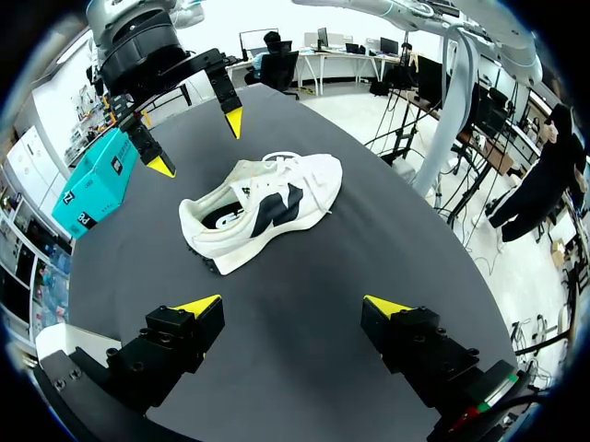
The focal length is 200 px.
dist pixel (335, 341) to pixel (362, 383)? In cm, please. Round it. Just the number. 8
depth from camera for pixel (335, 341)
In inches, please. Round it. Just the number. 9
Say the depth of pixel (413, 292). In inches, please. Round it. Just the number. 10
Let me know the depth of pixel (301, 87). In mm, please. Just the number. 2760
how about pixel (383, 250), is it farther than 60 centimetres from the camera no
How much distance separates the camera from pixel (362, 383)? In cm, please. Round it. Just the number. 18
